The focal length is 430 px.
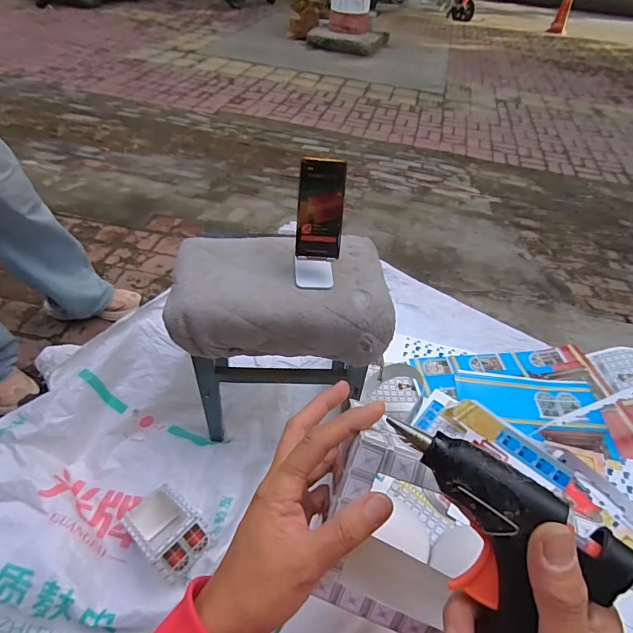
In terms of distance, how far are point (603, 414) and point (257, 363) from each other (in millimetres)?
859

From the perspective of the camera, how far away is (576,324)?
1.308 metres

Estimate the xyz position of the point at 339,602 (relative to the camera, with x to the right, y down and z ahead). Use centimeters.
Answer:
(1.3, 16.9, 25.7)

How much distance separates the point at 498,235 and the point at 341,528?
5.841 feet

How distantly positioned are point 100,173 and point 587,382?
1874mm

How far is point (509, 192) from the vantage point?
2.277 metres

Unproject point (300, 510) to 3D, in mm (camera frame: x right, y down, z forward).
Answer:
(-10, 119, 267)

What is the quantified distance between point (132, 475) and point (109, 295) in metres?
0.512

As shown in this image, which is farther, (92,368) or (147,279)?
(147,279)

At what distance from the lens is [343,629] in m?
0.399

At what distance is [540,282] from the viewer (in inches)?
58.74

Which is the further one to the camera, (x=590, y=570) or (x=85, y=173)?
(x=85, y=173)

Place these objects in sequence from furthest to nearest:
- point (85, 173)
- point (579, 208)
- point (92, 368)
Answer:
point (579, 208) → point (85, 173) → point (92, 368)

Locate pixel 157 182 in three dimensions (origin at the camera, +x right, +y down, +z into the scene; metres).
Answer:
(-0.654, -0.553, 1.788)

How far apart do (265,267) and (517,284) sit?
41.64 inches

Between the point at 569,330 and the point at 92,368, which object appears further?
the point at 569,330

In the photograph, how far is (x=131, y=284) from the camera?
132.0 centimetres

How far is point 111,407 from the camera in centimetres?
96.8

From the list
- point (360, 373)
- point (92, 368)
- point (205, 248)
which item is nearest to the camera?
point (205, 248)

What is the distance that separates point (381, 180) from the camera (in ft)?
7.142

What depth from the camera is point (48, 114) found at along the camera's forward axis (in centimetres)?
223.0

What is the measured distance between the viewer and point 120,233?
1496 mm

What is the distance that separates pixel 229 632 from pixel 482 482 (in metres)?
0.164
